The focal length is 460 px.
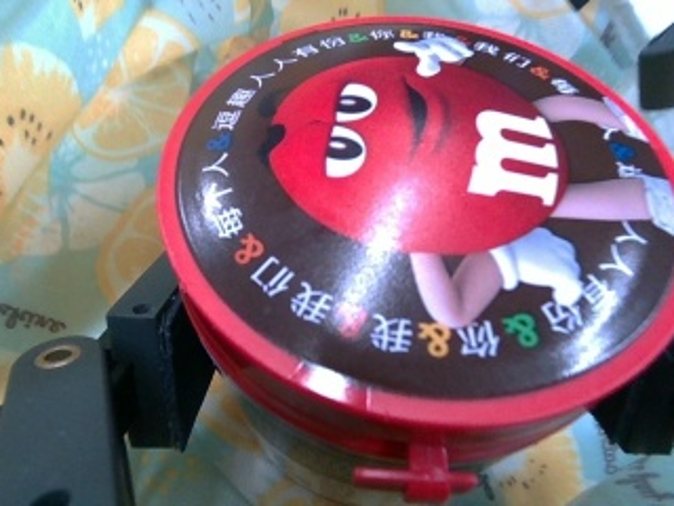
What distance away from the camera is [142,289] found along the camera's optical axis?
7.8 centimetres

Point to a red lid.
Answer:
(424,201)

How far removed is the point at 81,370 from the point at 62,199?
0.055 m

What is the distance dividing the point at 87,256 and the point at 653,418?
113 millimetres

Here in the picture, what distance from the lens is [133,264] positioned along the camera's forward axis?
9.6 cm

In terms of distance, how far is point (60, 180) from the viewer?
0.104 metres

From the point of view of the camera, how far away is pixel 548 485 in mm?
114

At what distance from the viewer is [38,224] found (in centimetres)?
9.8

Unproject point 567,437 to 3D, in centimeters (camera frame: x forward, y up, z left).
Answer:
(12.0, -4.8, -6.1)

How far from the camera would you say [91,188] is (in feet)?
0.352

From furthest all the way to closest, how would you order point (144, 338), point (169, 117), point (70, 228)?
point (169, 117) → point (70, 228) → point (144, 338)

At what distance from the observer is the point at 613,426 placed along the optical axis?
0.078 metres

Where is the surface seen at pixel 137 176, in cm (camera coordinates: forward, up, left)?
(11.5, 1.9, 5.0)

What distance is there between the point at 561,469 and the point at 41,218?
0.454 feet

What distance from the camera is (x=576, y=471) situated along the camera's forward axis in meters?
0.117

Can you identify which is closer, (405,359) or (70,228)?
(405,359)

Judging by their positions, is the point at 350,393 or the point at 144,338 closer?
the point at 350,393
